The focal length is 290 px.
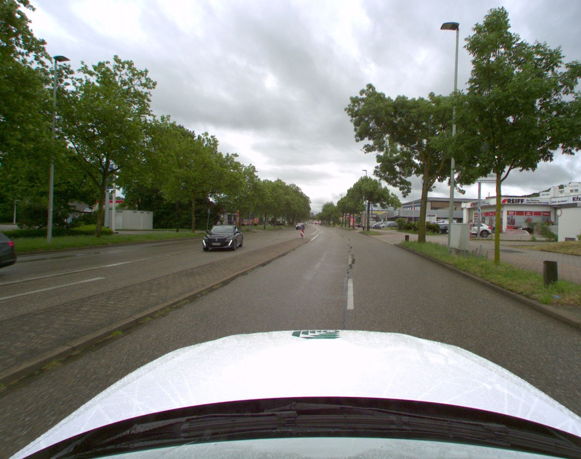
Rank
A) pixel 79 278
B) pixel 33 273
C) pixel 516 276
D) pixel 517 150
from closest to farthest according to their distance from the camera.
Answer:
1. pixel 516 276
2. pixel 517 150
3. pixel 79 278
4. pixel 33 273

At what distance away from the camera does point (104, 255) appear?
1437cm

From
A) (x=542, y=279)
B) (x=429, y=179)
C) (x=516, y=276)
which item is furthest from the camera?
(x=429, y=179)

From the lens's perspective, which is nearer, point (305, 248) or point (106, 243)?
point (305, 248)

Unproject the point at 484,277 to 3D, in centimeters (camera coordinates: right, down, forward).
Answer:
(501, 123, 716)

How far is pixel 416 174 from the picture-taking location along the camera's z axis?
62.7ft

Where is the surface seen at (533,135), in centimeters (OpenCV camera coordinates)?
(635, -241, 703)

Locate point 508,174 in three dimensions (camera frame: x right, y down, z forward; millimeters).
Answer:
(6336, -1577, 7924)

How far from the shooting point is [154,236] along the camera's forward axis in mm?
25490

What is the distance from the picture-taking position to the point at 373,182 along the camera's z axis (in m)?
40.0

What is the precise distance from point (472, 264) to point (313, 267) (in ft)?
16.5

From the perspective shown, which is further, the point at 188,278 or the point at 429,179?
the point at 429,179

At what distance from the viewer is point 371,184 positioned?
4005 centimetres

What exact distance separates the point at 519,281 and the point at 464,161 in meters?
4.37

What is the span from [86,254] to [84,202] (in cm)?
3376

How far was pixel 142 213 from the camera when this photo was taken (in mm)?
42463

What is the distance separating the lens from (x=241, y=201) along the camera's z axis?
46844 mm

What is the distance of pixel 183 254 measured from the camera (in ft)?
47.0

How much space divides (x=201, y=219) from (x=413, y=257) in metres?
40.6

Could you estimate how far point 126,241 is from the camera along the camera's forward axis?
21.3 meters

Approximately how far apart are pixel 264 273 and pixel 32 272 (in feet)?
23.1

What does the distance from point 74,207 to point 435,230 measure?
1727 inches

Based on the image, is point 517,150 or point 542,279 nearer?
point 542,279
